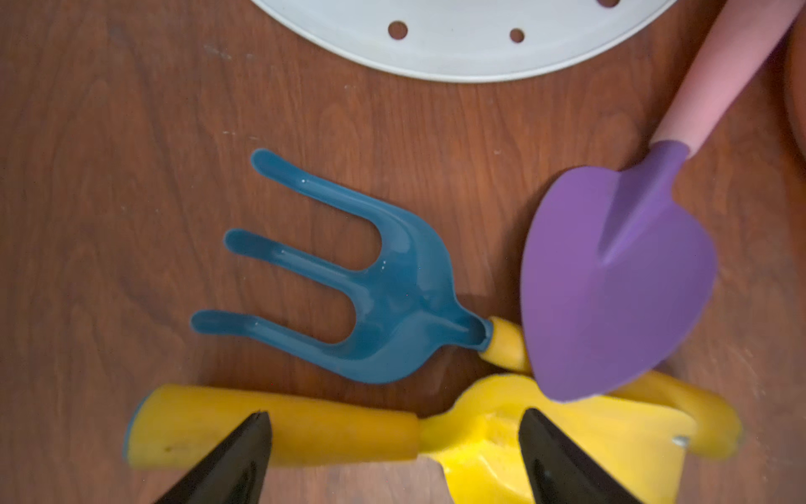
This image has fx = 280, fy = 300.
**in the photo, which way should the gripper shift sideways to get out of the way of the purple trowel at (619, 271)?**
Left

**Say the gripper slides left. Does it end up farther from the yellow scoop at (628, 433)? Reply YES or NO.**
YES

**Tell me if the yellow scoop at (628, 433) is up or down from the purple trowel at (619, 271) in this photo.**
Down

